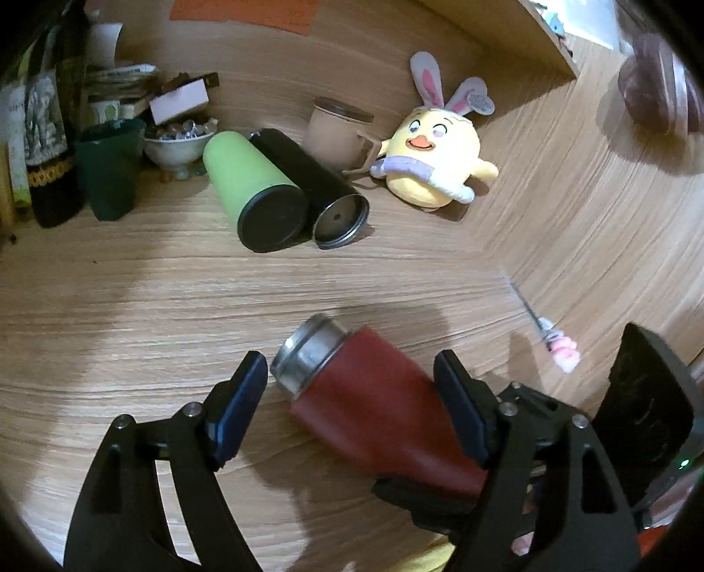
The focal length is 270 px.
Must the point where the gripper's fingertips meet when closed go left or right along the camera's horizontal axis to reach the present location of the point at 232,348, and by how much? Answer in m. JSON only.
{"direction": "left", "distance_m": 0.075}

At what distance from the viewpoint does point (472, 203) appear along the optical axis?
1.419 ft

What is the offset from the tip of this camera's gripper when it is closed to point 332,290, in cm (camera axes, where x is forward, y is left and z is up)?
(9.6, 1.6, 3.1)

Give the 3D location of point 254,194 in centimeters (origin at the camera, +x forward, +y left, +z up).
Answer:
(18.5, 7.3, 6.8)

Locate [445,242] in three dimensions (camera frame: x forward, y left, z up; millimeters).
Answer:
(382, -137, 63)

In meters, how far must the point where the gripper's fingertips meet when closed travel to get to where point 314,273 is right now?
0.117

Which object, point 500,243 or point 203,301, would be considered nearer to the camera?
point 203,301

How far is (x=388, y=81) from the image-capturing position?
36.1 cm

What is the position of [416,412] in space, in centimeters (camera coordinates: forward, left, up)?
(10.2, -2.7, -5.3)

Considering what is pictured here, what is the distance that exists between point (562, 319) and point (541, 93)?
356 millimetres

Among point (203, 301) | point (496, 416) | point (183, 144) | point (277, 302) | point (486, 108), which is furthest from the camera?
point (486, 108)

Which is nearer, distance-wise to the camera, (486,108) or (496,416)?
(496,416)

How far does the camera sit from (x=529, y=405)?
14.0 centimetres

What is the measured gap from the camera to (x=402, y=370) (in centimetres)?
11.5

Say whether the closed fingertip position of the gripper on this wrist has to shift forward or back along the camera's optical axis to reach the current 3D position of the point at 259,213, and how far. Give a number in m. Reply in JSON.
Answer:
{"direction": "forward", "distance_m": 0.064}

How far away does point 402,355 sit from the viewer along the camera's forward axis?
124 millimetres

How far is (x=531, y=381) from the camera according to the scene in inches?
9.08

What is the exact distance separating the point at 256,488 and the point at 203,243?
0.634 ft

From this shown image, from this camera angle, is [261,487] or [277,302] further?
[277,302]

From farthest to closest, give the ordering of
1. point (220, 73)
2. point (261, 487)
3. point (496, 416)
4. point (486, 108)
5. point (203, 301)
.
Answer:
point (486, 108), point (220, 73), point (203, 301), point (261, 487), point (496, 416)

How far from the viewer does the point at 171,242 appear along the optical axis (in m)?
0.195

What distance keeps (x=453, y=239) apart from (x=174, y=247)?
0.378 meters

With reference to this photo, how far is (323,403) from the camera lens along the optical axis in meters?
0.106

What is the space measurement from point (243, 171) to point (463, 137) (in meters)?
0.321

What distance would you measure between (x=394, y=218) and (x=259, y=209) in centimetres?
22.5

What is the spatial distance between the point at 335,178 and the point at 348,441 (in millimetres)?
227

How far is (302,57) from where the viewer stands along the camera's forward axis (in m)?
0.288
